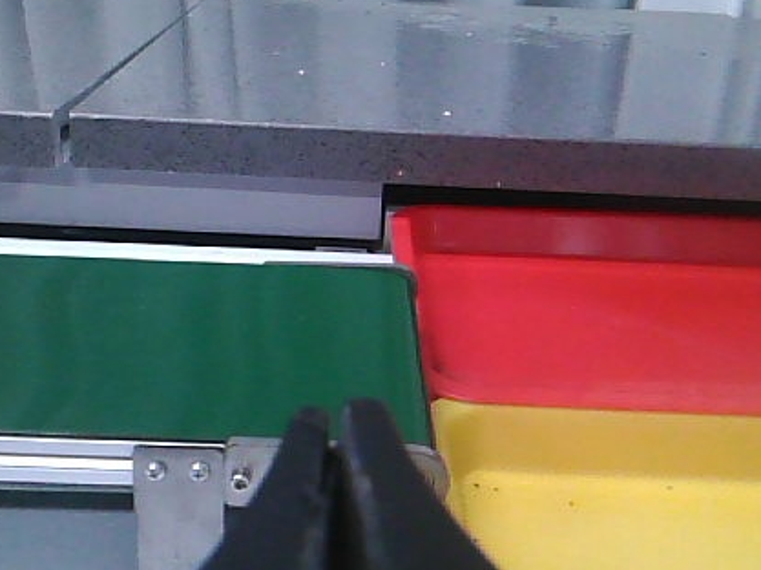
> how far r the fingers from the yellow tray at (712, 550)
Roughly is fine.
About 32 cm.
